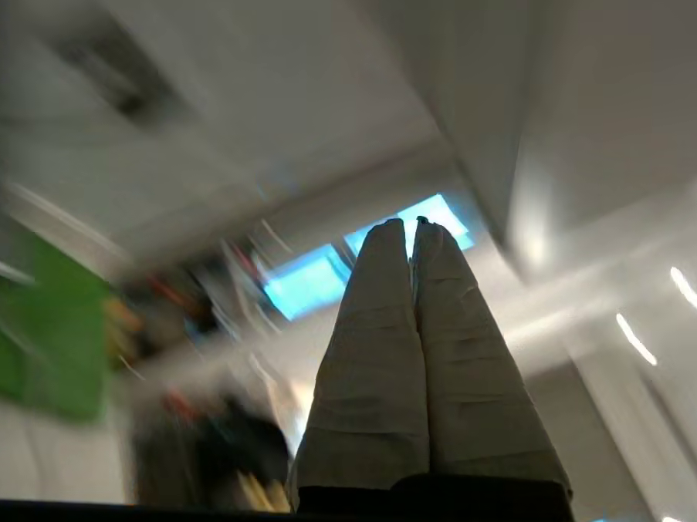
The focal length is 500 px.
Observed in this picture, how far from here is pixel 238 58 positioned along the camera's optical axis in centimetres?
72.2

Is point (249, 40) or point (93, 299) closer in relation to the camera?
point (249, 40)

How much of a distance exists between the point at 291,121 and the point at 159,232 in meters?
0.360

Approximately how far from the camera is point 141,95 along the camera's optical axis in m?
0.712

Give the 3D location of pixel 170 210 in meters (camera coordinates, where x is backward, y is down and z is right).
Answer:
(-0.928, -0.094, -0.330)

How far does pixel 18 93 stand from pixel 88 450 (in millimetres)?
531

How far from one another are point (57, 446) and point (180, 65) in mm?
579

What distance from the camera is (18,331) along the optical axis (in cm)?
72.9

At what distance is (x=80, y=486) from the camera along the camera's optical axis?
73.2 centimetres

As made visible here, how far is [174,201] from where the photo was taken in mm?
913

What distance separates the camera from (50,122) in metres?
0.694

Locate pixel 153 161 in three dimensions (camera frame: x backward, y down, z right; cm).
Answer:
(-82.4, -16.4, -32.1)

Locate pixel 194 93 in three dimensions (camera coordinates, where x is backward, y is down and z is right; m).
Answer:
(-0.745, -0.250, -0.229)

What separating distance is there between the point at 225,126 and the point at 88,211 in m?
0.281

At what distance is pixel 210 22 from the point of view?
660mm

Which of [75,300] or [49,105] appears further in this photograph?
[75,300]

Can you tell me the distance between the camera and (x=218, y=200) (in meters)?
0.922

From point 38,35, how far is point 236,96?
0.268m

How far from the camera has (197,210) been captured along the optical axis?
93.3cm

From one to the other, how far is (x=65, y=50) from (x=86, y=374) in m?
0.510
